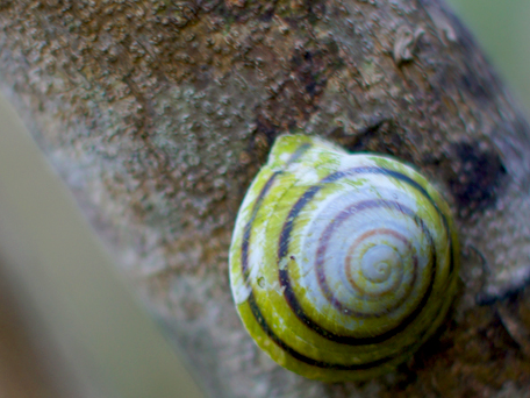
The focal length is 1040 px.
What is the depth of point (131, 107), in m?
0.091
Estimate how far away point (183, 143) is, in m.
0.091
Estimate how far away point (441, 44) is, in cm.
9.4
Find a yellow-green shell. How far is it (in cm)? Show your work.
Position in the image: (341, 261)
Edge pixels: (303, 135), (373, 375)
Apparent size = √((373 − 303)² + (375 − 135)²) = 250 px
Physical size ≈ 2.2 cm
Distance = focal length × physical size / apparent size = 1040 × 2.2 / 250 = 9.2 cm
